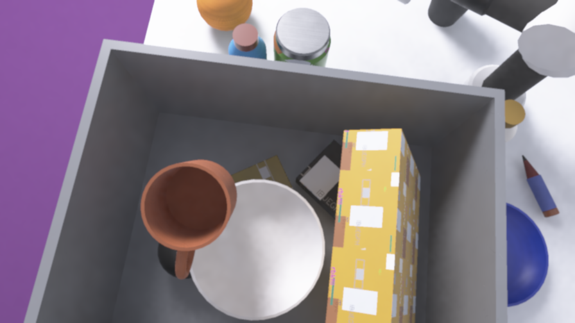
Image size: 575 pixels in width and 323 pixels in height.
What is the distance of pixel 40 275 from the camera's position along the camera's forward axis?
341mm

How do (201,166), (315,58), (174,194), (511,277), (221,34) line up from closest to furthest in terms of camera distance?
1. (201,166)
2. (174,194)
3. (315,58)
4. (511,277)
5. (221,34)

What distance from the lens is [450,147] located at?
487 millimetres

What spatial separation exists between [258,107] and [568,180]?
433 mm

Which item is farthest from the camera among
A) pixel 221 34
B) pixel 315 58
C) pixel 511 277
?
pixel 221 34

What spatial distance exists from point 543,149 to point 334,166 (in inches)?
11.89

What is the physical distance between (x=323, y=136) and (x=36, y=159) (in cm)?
109.5

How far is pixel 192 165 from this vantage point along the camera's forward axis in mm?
353

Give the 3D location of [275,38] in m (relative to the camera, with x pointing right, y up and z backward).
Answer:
(-0.014, 0.147, -0.481)

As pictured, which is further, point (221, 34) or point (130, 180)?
point (221, 34)

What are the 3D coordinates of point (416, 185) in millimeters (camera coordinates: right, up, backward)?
(148, -28, -461)

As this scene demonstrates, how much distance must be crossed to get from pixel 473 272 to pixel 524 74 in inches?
9.39

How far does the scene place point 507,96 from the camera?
20.09 inches

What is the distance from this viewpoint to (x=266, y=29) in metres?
0.599

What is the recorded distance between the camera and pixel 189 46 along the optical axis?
23.21 inches

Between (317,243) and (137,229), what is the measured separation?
0.234 m

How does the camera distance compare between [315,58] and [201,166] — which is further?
[315,58]

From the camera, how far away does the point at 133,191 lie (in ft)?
1.654

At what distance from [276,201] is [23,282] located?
1.061m

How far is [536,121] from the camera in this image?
0.570 metres

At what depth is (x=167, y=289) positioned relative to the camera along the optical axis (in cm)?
49.8

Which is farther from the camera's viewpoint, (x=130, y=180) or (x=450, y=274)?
(x=130, y=180)

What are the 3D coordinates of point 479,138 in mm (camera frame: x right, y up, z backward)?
(198, 23, -413)
